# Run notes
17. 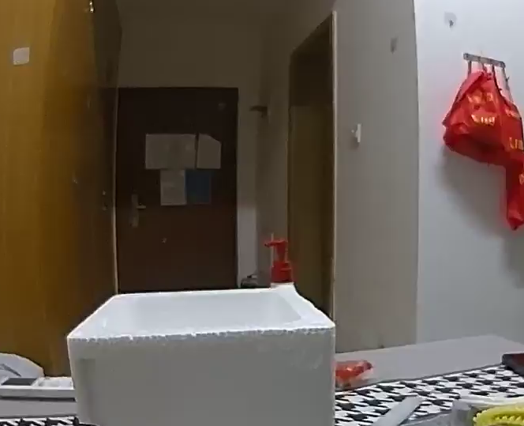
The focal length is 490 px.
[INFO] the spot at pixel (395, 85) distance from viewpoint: 6 feet
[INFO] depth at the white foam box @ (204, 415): 1 foot
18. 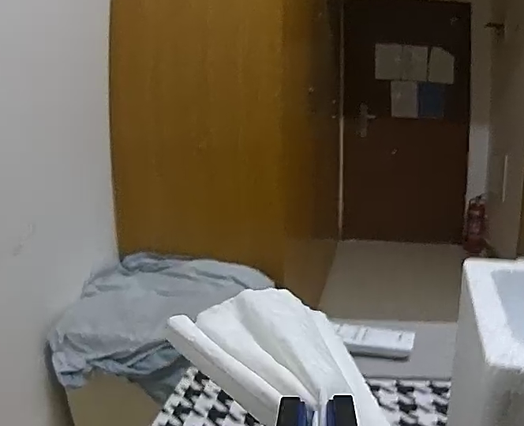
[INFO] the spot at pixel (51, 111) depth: 4 feet
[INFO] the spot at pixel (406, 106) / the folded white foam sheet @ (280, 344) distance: 13 feet
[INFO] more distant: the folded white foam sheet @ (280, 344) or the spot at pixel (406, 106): the spot at pixel (406, 106)
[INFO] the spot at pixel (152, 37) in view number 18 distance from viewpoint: 5 feet
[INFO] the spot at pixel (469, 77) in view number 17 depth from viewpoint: 5 feet
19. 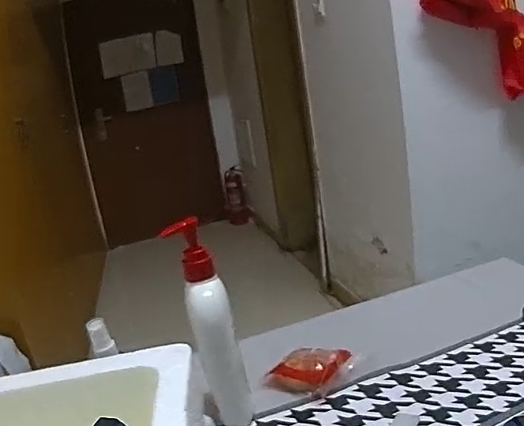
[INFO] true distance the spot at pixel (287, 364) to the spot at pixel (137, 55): 12 feet
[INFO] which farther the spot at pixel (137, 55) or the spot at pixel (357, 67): the spot at pixel (137, 55)
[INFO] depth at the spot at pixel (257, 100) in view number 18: 5 feet
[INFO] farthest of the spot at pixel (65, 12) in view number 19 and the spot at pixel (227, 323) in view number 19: the spot at pixel (65, 12) in view number 19
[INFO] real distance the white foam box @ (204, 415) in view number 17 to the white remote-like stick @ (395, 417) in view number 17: 1 foot
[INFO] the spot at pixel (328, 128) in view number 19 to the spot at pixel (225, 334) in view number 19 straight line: 6 feet
